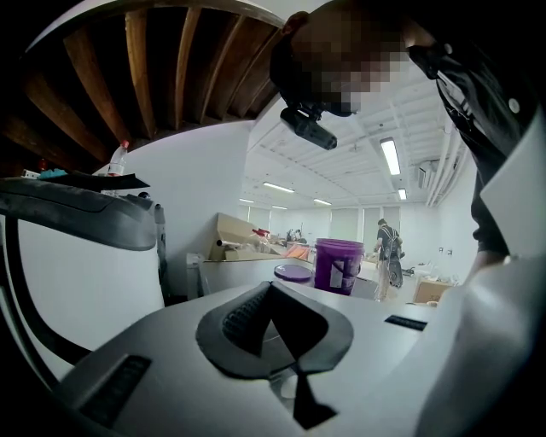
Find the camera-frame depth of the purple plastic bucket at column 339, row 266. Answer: 33.1 centimeters.
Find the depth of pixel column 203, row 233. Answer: 133.6 centimeters.
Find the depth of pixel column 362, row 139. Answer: 142.4 centimeters.
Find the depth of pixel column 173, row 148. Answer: 106.0 centimeters.
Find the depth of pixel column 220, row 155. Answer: 140.0 centimeters.
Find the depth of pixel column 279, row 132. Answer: 194.1 centimeters.
